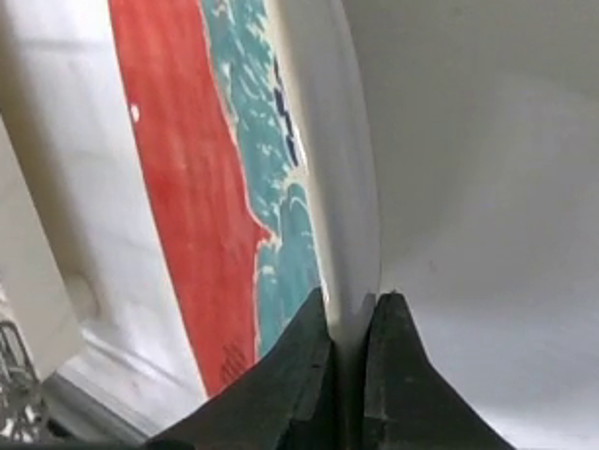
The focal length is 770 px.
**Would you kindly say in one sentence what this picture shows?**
It shows a close-up of a dark two-fingered gripper at the curved edge of a pale object, with a red and teal pattern beside it.

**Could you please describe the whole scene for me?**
Two dark gripper fingers at the bottom are closed around the edge of a smooth, pale object with a curved rim. To the left of the rim is a red and teal area with cream-coloured outlines, next to a white surface. The right side is filled by a plain greyish-white surface, and some metallic items are partly visible at the lower left.

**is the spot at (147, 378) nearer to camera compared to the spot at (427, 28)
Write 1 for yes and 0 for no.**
0

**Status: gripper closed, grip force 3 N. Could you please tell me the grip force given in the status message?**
3 N

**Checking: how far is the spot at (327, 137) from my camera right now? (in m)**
0.108 m

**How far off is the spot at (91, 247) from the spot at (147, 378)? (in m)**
0.089 m

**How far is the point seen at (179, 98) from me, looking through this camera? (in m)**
0.256 m

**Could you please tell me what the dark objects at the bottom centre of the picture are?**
The gripper's two fingers

